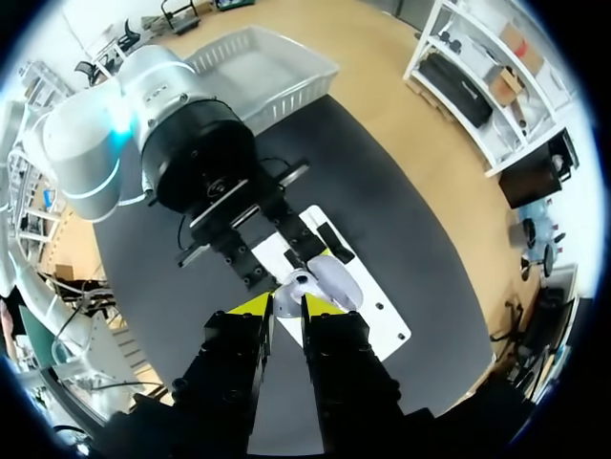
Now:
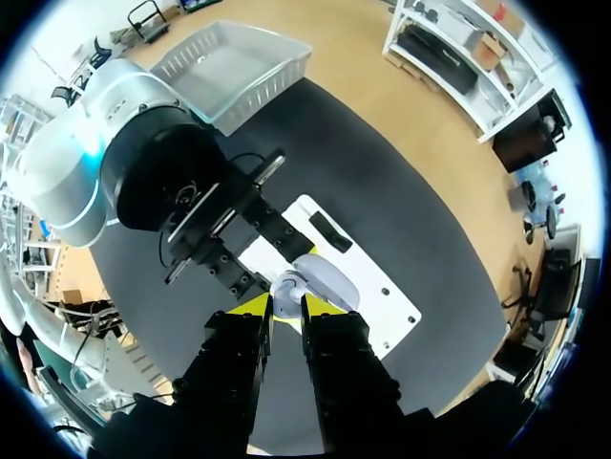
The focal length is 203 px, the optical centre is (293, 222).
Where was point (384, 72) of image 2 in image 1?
[402, 97]
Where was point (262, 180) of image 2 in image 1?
[285, 183]
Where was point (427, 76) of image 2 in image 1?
[443, 106]
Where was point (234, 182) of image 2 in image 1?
[261, 181]
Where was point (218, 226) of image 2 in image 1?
[239, 219]
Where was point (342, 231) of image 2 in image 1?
[345, 244]
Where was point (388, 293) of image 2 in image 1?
[381, 307]
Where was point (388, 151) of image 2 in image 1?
[397, 174]
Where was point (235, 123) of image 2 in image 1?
[258, 128]
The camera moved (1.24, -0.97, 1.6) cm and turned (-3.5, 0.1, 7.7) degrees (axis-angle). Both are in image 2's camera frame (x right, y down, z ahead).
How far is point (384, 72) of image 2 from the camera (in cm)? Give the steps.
In image 1: (402, 97)
Lens distortion: too large to triangulate
Estimated depth ≈ 117.4 cm
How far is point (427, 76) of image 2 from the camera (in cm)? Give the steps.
In image 1: (443, 106)
Lens distortion: too large to triangulate
Estimated depth ≈ 110.8 cm
